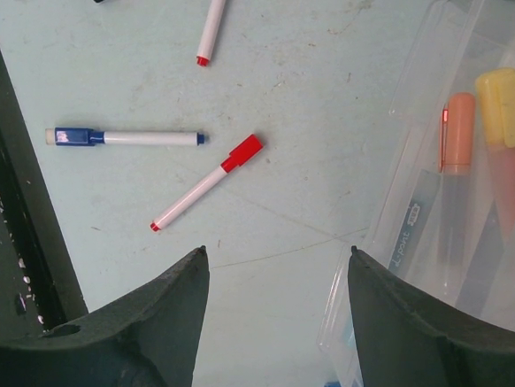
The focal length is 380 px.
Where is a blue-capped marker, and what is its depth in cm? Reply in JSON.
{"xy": [64, 136], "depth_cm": 27.0}
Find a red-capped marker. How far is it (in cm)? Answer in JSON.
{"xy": [249, 148], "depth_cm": 28.5}
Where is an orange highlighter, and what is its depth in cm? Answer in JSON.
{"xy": [498, 83], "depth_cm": 21.4}
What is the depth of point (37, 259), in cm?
29.5
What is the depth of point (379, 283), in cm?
10.5
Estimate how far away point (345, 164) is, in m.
0.306
